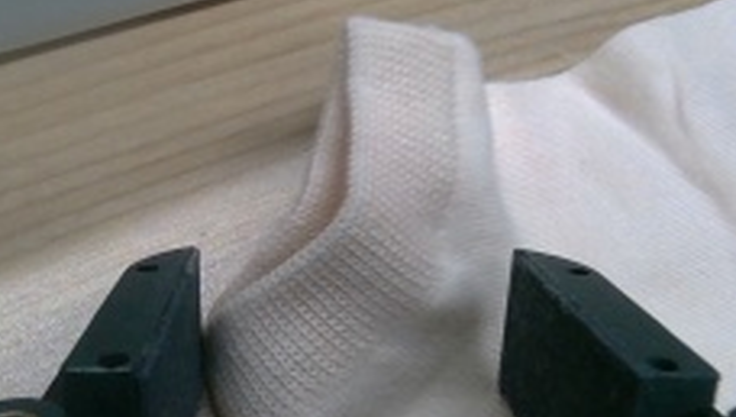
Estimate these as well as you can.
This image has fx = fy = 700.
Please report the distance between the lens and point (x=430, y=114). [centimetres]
About 10.4 centimetres from the camera.

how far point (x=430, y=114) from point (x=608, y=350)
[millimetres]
roughly 43 millimetres

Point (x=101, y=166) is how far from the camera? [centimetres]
12.3 centimetres or so.

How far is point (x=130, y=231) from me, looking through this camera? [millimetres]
It's roughly 117 millimetres from the lens.

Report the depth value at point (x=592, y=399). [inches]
3.0 inches or so.

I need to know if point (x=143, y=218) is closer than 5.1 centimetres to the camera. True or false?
False

